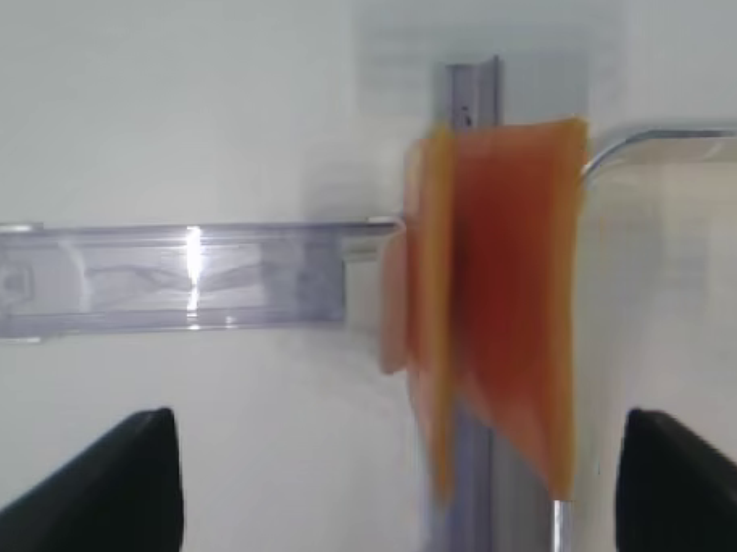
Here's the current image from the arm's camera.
[INFO] the surface at (279,37) observed depth: 24.9 cm
[INFO] range to the cheese slices near (499,294): 20.4 cm
[INFO] Euclidean the surface at (494,517)–the cheese slices near (499,294): 11.1 cm
[INFO] depth to the surface at (362,478): 27.7 cm
[INFO] the surface at (494,517) observed depth: 28.0 cm
